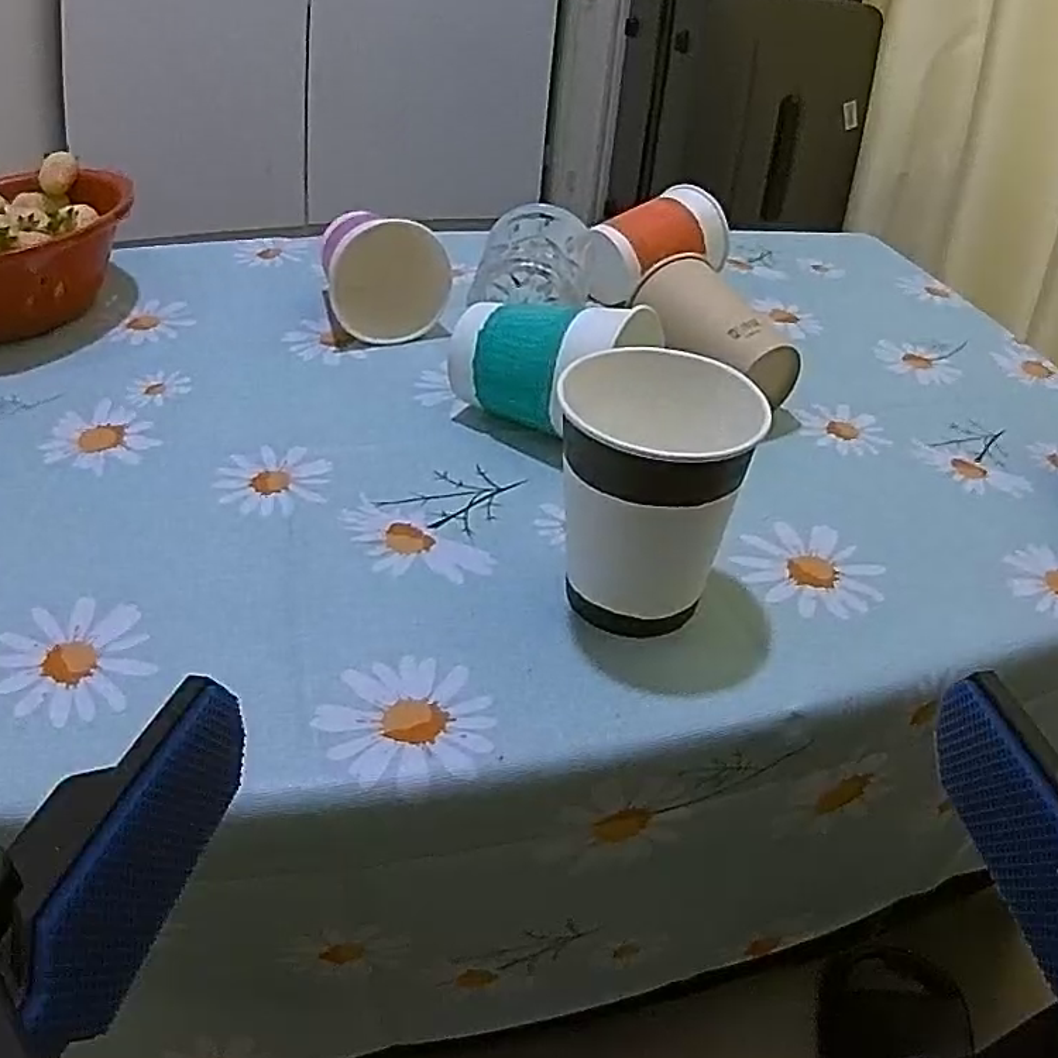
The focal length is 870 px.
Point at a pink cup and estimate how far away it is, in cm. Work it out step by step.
Location: (384, 272)
Edge pixels: (323, 279), (452, 279)
Size in the image = 452 − 323 = 129 px
True size ≈ 7.6 cm
Depth = focal length × true size ÷ size in the image = 870 × 7.6 ÷ 129 = 51.3 cm
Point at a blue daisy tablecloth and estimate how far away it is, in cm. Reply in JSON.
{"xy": [254, 573], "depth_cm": 32.8}
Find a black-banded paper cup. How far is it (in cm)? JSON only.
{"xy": [659, 488], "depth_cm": 28.2}
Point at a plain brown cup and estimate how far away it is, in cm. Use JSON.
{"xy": [722, 326], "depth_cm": 45.3}
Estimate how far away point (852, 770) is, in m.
0.33
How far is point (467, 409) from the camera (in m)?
0.46
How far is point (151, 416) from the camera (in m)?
0.41
